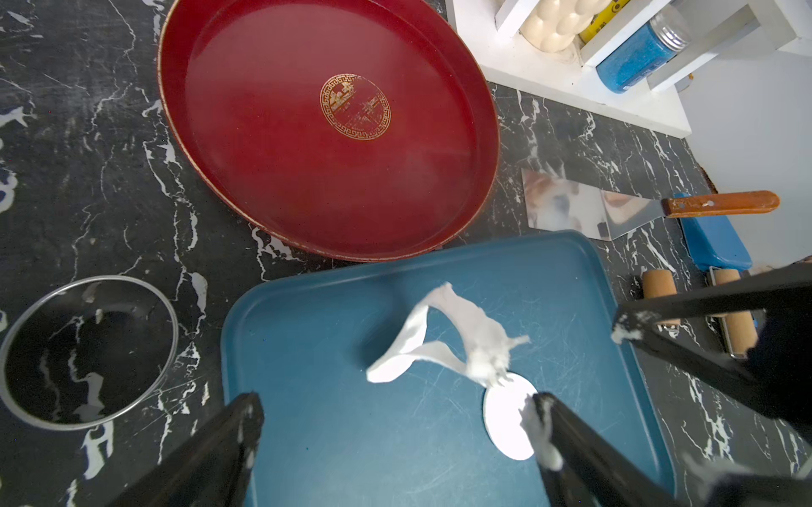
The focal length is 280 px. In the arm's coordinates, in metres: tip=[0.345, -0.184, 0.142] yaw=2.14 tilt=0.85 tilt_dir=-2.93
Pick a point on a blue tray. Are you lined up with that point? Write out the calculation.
Blue tray: pixel (359, 442)
Spot straight below the gripper: (333, 374)
Gap right in the image ~ 0.022 m
Gap up in the image ~ -0.044 m
Image right, in the arm's axes = (cos(yaw), sin(yaw)) = (cos(2.14), sin(2.14)) = (-0.539, 0.842)
Image up, in the arm's axes = (-sin(yaw), cos(yaw)) = (-0.842, -0.539)
Move = gap right * image right + gap up * image up = 0.022 * (-0.539, 0.842) + (-0.044) * (-0.842, -0.539) = (0.025, 0.042) m
New position = tip + move = (0.345, -0.184) + (0.025, 0.042) = (0.370, -0.142) m
Distance to move = sqrt(0.025**2 + 0.042**2) = 0.049 m
Lined up (within 0.02 m)? 0.049 >= 0.02, so no
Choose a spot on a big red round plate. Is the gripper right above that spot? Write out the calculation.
Big red round plate: pixel (328, 104)
Spot straight below the gripper: (333, 374)
Gap right in the image ~ -0.019 m
Gap up in the image ~ 0.223 m
Image right, in the arm's axes = (cos(yaw), sin(yaw)) = (cos(2.14), sin(2.14)) = (-0.539, 0.842)
Image up, in the arm's axes = (-sin(yaw), cos(yaw)) = (-0.842, -0.539)
Move = gap right * image right + gap up * image up = -0.019 * (-0.539, 0.842) + 0.223 * (-0.842, -0.539) = (-0.178, -0.136) m
New position = tip + move = (0.345, -0.184) + (-0.178, -0.136) = (0.167, -0.320) m
Distance to move = sqrt((-0.178)**2 + (-0.136)**2) = 0.224 m
Lined up (within 0.02 m)? 0.224 >= 0.02, so no
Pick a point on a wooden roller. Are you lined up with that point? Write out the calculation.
Wooden roller: pixel (658, 280)
Spot straight below the gripper: (333, 374)
Gap right in the image ~ 0.376 m
Gap up in the image ~ 0.085 m
Image right, in the arm's axes = (cos(yaw), sin(yaw)) = (cos(2.14), sin(2.14)) = (-0.539, 0.842)
Image up, in the arm's axes = (-sin(yaw), cos(yaw)) = (-0.842, -0.539)
Move = gap right * image right + gap up * image up = 0.376 * (-0.539, 0.842) + 0.085 * (-0.842, -0.539) = (-0.274, 0.271) m
New position = tip + move = (0.345, -0.184) + (-0.274, 0.271) = (0.071, 0.087) m
Distance to move = sqrt((-0.274)**2 + 0.271**2) = 0.385 m
Lined up (within 0.02 m)? 0.385 >= 0.02, so no
